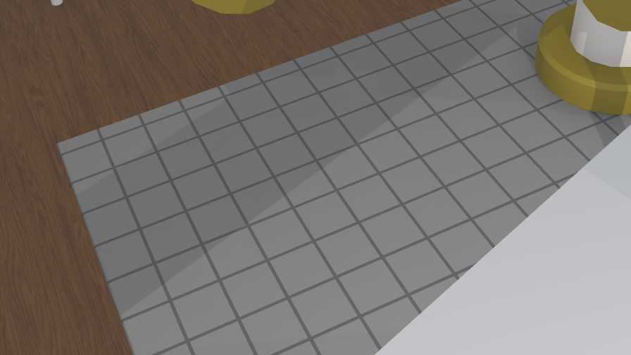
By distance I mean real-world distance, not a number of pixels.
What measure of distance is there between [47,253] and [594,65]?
3.636 ft

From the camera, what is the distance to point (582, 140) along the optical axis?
2.369 ft

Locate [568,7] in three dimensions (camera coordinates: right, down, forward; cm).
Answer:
(24.6, -16.5, 79.8)

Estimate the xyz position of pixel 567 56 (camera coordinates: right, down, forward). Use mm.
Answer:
(229, -110, 748)

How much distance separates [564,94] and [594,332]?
1.849 ft

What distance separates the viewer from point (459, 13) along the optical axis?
864 mm

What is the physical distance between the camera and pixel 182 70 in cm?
186.1

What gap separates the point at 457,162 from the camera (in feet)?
2.35

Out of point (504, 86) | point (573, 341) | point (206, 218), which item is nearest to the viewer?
point (573, 341)

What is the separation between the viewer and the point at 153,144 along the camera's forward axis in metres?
0.76

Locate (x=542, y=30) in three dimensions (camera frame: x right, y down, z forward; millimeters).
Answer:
(215, -139, 778)

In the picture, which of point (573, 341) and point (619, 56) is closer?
point (573, 341)

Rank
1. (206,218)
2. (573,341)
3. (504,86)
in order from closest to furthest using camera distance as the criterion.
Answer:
(573,341), (206,218), (504,86)

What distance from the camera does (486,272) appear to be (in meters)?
0.23

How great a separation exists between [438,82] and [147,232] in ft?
1.02

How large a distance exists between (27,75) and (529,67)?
4.618 feet

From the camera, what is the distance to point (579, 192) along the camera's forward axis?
253 millimetres

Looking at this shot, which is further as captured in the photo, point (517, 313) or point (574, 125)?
point (574, 125)

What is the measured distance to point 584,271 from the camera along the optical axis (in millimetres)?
233

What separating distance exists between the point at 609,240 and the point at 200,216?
49.0 centimetres

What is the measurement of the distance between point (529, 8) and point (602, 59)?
149mm

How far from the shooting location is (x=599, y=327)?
0.723 ft

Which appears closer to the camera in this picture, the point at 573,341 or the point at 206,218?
the point at 573,341
